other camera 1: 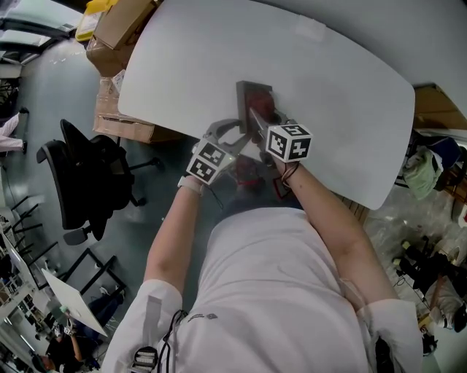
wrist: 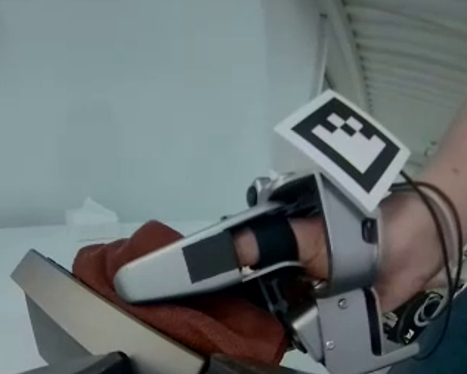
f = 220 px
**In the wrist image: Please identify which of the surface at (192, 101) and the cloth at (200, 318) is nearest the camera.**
the cloth at (200, 318)

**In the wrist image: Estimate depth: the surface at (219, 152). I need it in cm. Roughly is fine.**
99 centimetres

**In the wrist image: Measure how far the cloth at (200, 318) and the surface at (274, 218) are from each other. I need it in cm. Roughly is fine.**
7 centimetres

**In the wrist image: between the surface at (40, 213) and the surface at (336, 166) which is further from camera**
the surface at (40, 213)

